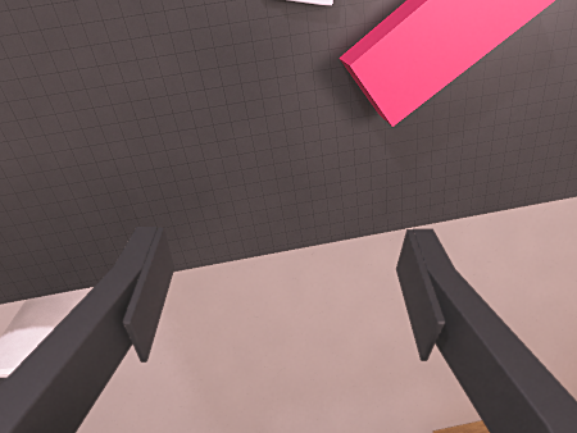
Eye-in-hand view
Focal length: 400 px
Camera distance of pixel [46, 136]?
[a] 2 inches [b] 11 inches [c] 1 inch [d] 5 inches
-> [b] 11 inches
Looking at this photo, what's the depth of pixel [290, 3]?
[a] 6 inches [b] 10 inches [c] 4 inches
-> [b] 10 inches
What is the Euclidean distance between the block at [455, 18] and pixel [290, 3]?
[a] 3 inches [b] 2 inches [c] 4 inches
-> [c] 4 inches
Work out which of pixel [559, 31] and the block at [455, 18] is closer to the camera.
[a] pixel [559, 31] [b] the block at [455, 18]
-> [b] the block at [455, 18]
